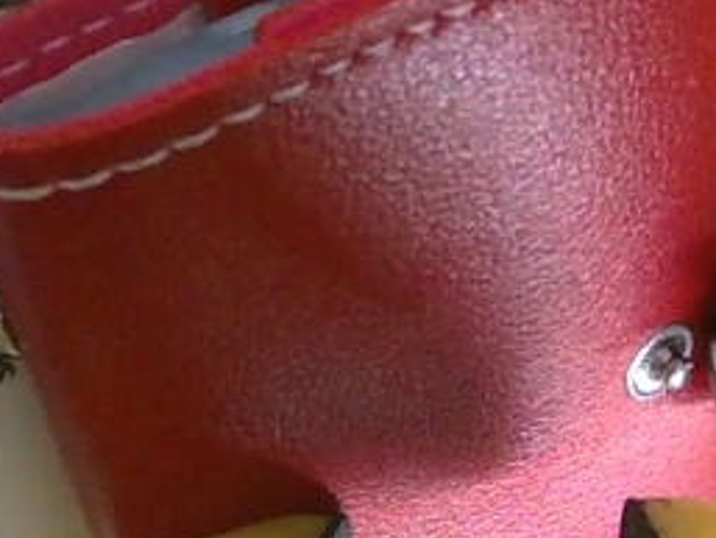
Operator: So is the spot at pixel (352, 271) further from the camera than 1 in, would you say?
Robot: yes
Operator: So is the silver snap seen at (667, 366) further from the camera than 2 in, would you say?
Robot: yes
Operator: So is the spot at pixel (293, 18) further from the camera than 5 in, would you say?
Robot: no
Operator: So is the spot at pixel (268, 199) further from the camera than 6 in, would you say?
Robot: no
